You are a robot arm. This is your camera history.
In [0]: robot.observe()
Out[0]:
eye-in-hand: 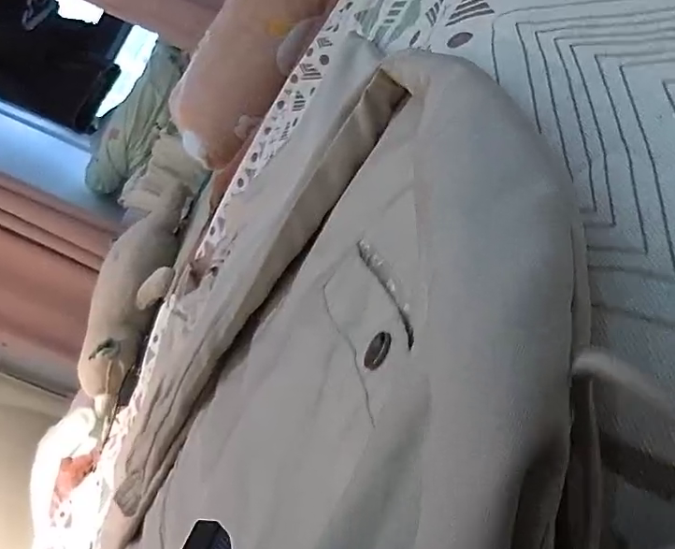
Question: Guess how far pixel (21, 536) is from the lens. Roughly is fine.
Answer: 136 cm

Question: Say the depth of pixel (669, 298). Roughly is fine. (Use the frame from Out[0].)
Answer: 10 cm

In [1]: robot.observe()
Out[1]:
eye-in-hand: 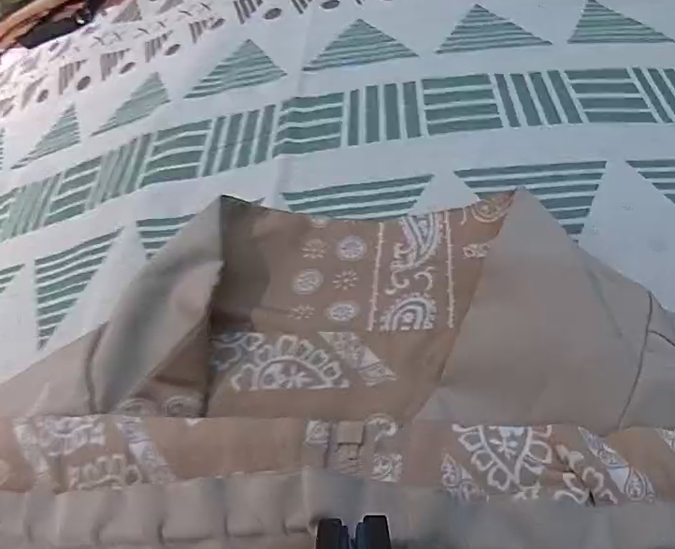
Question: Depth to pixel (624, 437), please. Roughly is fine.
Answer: 15 cm

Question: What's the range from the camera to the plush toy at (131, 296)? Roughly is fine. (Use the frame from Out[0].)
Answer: 145 cm

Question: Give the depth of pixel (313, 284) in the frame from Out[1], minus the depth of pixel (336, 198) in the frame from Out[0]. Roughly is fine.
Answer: -10 cm

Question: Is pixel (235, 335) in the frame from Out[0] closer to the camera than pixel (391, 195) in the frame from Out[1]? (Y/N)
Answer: N

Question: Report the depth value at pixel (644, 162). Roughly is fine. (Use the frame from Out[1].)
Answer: 23 cm

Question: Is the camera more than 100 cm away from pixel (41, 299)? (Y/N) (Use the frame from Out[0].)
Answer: Y

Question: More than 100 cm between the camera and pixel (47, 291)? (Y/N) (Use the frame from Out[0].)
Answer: Y

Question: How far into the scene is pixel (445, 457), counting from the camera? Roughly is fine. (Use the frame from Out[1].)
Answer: 15 cm

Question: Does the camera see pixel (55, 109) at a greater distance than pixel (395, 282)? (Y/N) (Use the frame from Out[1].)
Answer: Y

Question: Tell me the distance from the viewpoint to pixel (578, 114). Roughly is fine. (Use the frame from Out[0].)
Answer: 15 cm

